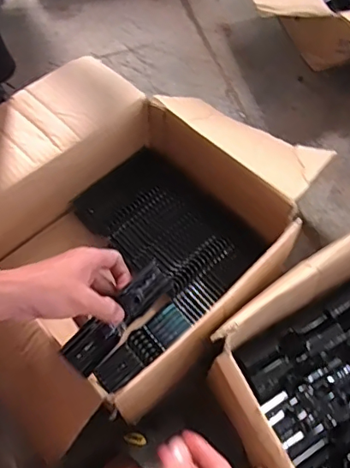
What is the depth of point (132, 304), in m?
0.518
